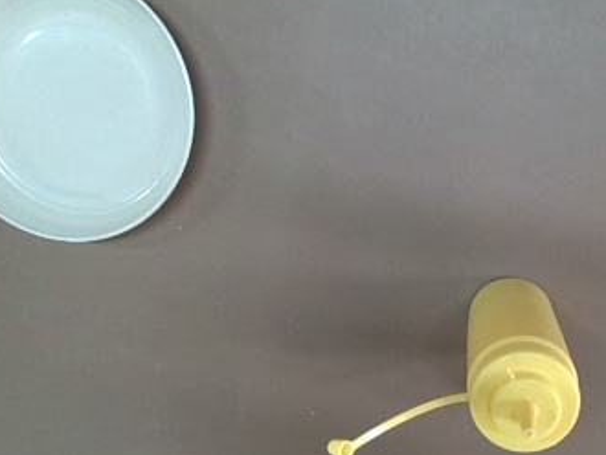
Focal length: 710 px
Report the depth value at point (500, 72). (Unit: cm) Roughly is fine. 50 cm
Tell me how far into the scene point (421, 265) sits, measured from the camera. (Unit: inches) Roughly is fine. 21 in
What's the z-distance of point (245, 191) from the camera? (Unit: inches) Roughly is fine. 22 in
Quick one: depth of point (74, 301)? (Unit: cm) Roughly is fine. 61 cm
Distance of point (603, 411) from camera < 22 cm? no
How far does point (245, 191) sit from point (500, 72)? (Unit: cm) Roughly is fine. 21 cm
